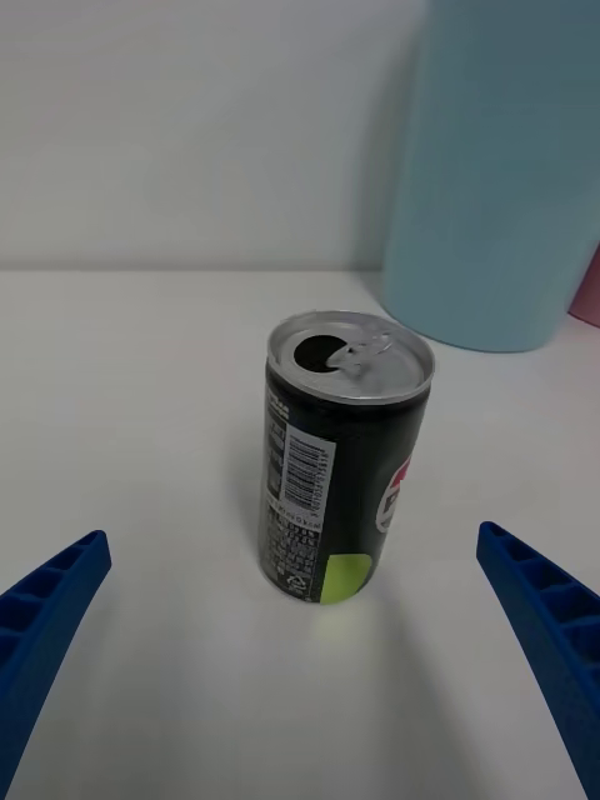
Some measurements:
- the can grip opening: 0.05 m
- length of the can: 0.11 m
